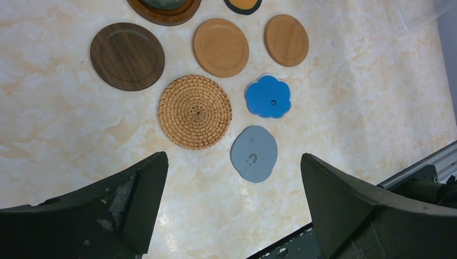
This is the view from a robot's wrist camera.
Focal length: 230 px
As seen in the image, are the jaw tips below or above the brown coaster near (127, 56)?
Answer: The jaw tips appear below the brown coaster near (127, 56) in the image.
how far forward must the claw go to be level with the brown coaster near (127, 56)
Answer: Approx. 18.6 cm.
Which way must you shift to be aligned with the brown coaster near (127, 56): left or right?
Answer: I'm going with left.
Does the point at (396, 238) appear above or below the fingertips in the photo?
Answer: The point at (396, 238) appears below the fingertips in the photo.
